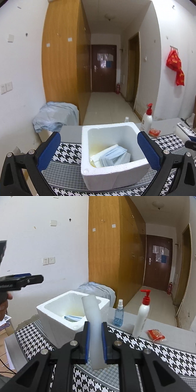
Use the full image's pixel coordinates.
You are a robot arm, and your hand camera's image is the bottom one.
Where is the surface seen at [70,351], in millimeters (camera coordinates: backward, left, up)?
(-65, 21, -45)

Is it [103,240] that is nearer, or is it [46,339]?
[46,339]

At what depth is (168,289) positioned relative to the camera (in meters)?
2.833

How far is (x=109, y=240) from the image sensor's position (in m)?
1.301

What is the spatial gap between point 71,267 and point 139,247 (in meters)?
1.944

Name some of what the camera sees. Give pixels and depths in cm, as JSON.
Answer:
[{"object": "foam box", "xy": [57, 310], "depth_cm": 32.7}, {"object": "white foam roll", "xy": [93, 326], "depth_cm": 11.4}]

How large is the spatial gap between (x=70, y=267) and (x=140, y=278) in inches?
93.32

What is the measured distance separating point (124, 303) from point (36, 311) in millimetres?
1656

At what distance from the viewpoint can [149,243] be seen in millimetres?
2893

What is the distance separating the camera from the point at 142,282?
351.0 centimetres

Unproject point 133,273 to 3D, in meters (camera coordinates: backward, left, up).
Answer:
(-2.121, -0.838, 0.495)

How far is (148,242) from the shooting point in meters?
2.904

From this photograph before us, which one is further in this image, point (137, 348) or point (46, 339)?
point (46, 339)

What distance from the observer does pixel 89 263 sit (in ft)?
5.425

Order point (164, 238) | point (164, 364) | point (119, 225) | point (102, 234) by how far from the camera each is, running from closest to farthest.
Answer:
point (164, 364), point (119, 225), point (102, 234), point (164, 238)

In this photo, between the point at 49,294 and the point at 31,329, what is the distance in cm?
88.3

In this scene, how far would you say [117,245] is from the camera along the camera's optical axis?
1.261 m

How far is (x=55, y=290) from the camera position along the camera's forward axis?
1.255m
